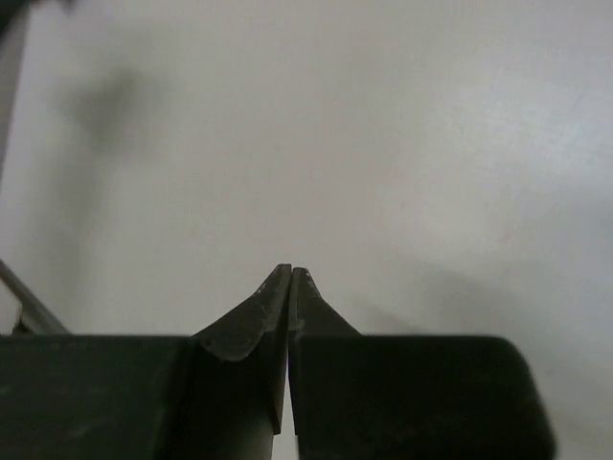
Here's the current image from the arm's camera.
Tell me by how much the surface at (26, 218) is farther from the camera than the surface at (326, 274). A rough figure will do. Spell it out.
Answer: ten inches
What distance separates the surface at (281, 90) from the camera? A rough figure will do. Spell it out.
Answer: twelve inches
Judging from the image, how far is the surface at (359, 36) from the surface at (326, 274)? A rough figure will do. Spell it out.
Answer: seven inches
What's the 3D distance the surface at (290, 70) to the surface at (171, 187)? A rough figure will do. Spell it out.
Answer: six inches
Which object has the greater depth, the surface at (290, 70) or the surface at (215, 255)?
Answer: the surface at (215, 255)
